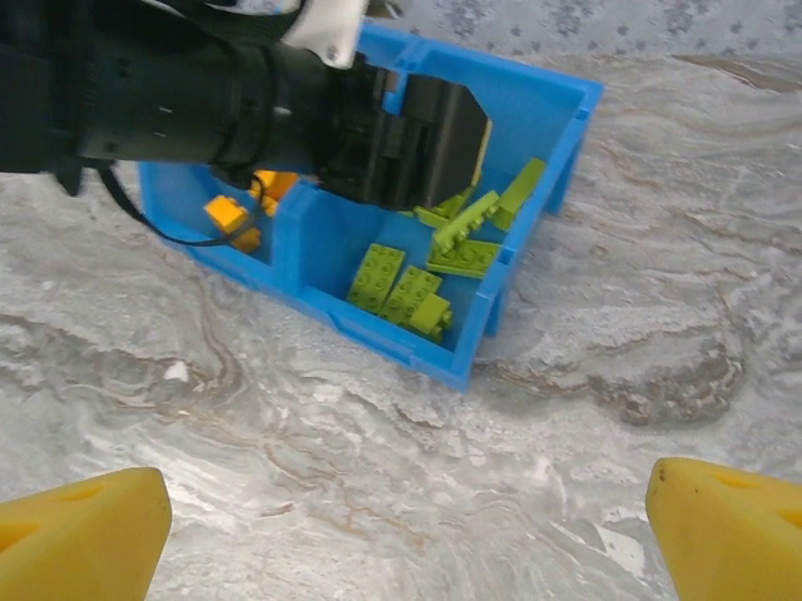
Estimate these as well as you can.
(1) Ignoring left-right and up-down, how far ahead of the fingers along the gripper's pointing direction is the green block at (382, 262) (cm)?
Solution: 33
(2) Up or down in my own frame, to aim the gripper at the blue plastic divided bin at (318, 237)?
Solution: down
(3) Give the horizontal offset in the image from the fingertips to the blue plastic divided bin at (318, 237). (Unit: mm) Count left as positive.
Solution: 62
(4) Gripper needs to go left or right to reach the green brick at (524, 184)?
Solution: right
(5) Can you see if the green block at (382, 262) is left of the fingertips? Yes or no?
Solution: Yes
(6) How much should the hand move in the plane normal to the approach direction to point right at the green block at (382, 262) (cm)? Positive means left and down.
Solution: (2, 8)
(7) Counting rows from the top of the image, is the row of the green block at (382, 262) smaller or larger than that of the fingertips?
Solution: Smaller
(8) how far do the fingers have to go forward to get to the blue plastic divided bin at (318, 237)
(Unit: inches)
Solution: 11
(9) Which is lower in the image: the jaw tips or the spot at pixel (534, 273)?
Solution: The jaw tips
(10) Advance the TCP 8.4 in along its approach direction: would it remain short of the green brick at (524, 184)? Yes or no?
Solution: Yes
